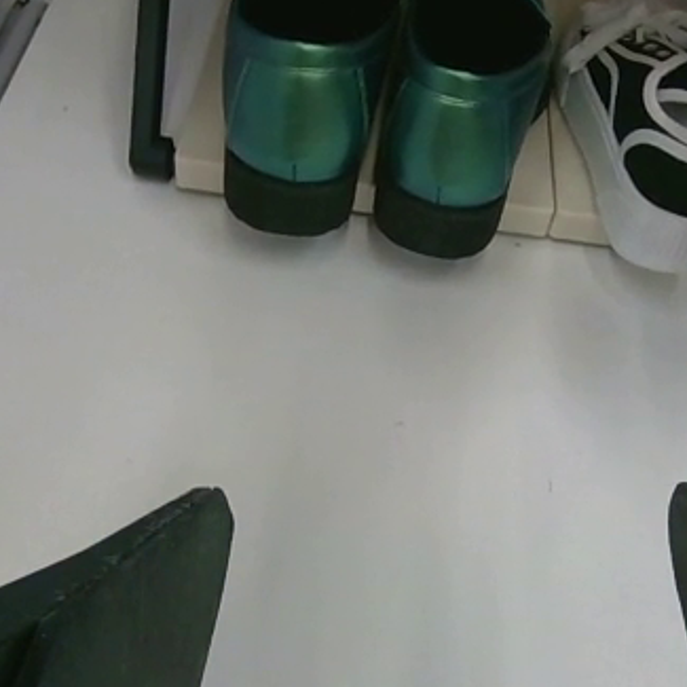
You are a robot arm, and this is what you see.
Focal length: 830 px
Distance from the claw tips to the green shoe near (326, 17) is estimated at 372 mm.
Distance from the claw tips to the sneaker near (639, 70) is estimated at 405 mm.
